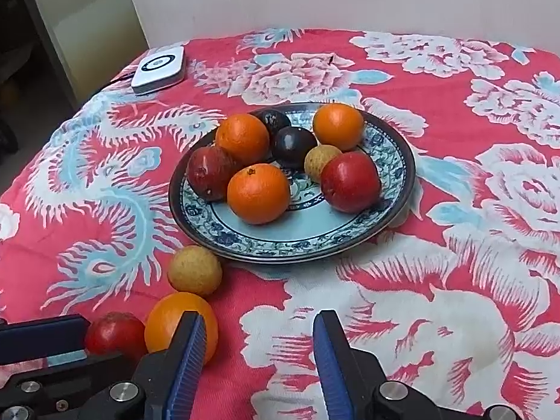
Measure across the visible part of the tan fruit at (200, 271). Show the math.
True span ≈ 2.7 cm
Endpoints: (167, 263), (222, 277)
Apparent span = sqrt((222 - 167)^2 + (277 - 263)^2) = 57 px
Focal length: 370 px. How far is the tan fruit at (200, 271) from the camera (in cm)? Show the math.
Depth = focal length * true span / apparent span = 370 * 2.7 / 57 = 17.5 cm
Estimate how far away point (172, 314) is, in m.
0.149
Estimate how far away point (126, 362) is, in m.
0.139
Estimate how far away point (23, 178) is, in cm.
31.1
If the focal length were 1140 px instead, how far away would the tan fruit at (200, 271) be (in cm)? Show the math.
Depth = focal length * true span / apparent span = 1140 * 2.7 / 57 = 54.0 cm
